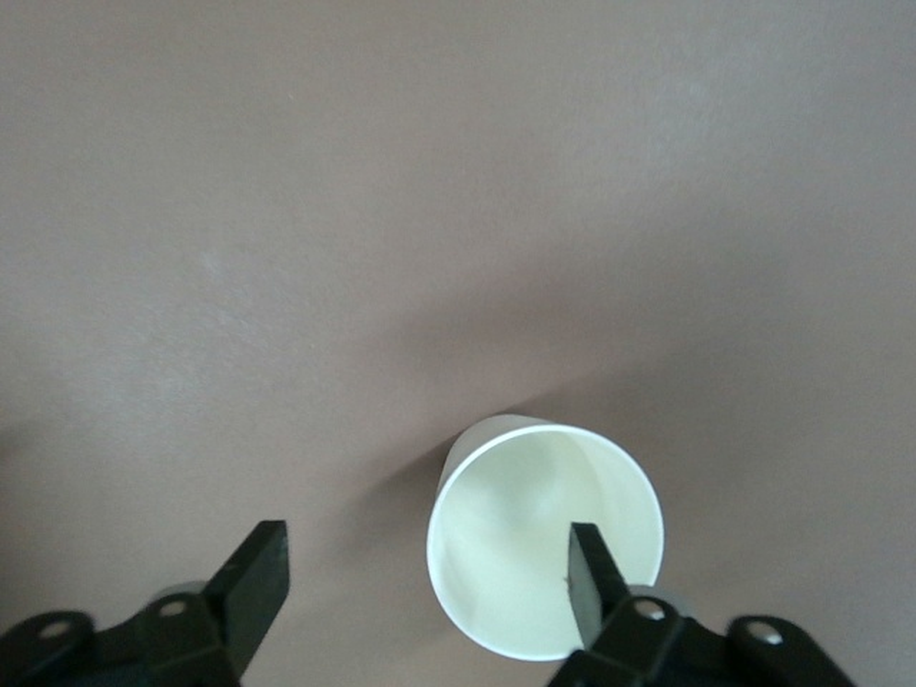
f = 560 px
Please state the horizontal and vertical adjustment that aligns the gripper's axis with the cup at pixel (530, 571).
3.8 cm to the right and 3.4 cm down

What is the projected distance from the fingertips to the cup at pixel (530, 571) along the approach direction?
5.9 cm

